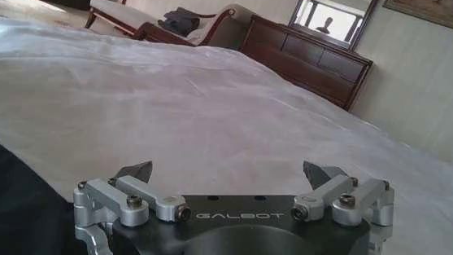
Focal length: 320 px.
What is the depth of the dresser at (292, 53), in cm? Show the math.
True size ≈ 112.5 cm
Edge pixels: (248, 32), (360, 86)
Size in pixels = √((360 - 248)² + (86 - 32)²) = 124 px
Distance from the camera = focal length × true size / size in pixels = 320 × 112.5 / 124 = 290.3 cm
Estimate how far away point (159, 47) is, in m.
1.044
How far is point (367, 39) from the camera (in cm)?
303.2
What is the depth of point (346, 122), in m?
1.023
